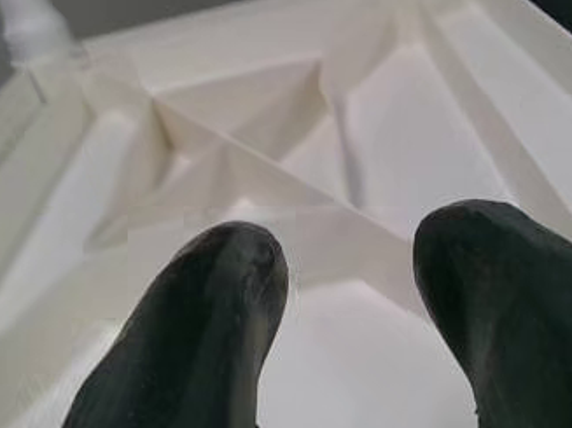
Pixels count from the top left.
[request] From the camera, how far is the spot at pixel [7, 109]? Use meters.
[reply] Roughly 0.440 meters from the viewpoint.
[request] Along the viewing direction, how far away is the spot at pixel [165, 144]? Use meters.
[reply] It's about 0.383 meters away.
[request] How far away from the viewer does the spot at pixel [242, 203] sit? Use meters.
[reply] Close to 0.291 meters.
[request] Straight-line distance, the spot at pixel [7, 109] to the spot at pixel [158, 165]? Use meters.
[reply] approx 0.137 meters
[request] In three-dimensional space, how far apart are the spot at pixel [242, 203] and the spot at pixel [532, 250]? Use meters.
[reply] Just about 0.218 meters.
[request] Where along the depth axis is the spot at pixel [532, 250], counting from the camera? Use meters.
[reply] That's 0.078 meters.
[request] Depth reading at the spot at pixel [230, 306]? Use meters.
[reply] The spot at pixel [230, 306] sits about 0.075 meters away.
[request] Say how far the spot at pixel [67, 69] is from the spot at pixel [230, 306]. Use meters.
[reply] Looks like 0.440 meters.
